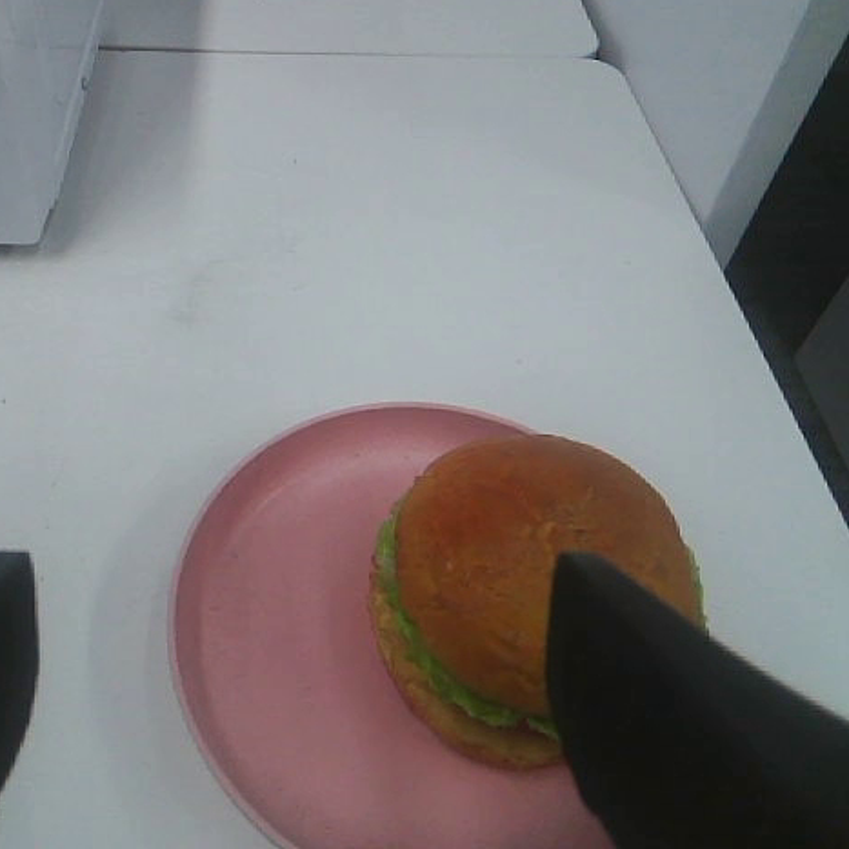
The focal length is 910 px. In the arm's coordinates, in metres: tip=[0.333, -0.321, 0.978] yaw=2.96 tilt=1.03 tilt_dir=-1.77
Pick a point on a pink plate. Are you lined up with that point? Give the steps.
Pink plate: at (280, 651)
Spot straight below the gripper: below the picture
Error right in the picture ≈ 0.005 m
Error up in the picture ≈ 0.089 m
Picture right, in the arm's axes = (cos(yaw), sin(yaw)) = (cos(2.96), sin(2.96)) = (-0.984, 0.181)
Picture up, in the arm's axes = (-sin(yaw), cos(yaw)) = (-0.181, -0.984)
Move = error right × picture right + error up × picture up = 0.005 × (-0.984, 0.181) + 0.089 × (-0.181, -0.984) = (-0.021, -0.087) m
Target = tip + move = (0.333, -0.321) + (-0.021, -0.087) = (0.312, -0.408) m
Length of the move = √((-0.021)² + (-0.087)²) = 0.089 m
Lined up (within 0.02 m)? 0.089 ≥ 0.02, so no
